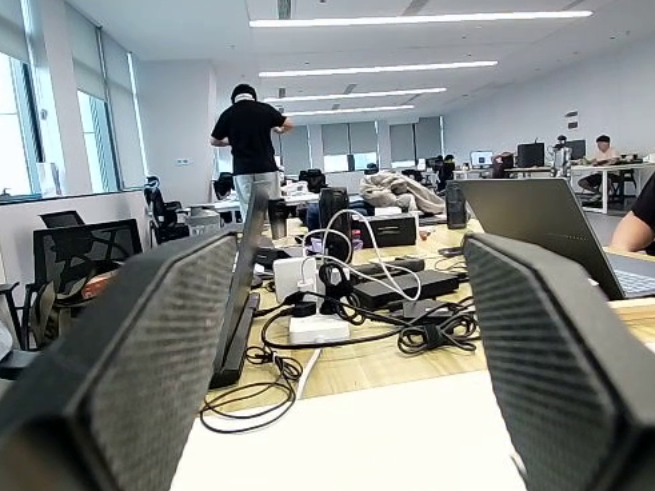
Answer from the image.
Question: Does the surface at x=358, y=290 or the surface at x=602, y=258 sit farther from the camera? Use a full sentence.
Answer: When the surface at x=358, y=290 and the surface at x=602, y=258 are compared by camera distance, the farther is the surface at x=358, y=290.

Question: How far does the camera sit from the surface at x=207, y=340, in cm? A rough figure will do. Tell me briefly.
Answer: The depth of the surface at x=207, y=340 is 9 cm.

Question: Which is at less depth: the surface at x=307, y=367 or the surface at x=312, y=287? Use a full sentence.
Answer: The nearer to the camera, of the surface at x=307, y=367 and the surface at x=312, y=287, is the surface at x=307, y=367.

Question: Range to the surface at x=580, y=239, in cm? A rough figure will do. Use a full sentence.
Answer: The surface at x=580, y=239 appears at a camera distance of 65 cm.

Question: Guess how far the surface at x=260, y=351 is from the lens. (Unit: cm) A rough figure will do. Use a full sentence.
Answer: Along the camera's viewing axis, the surface at x=260, y=351 is 61 cm out.

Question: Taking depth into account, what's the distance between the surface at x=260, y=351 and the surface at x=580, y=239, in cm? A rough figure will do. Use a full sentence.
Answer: The direct distance between the surface at x=260, y=351 and the surface at x=580, y=239 works out to 55 cm.

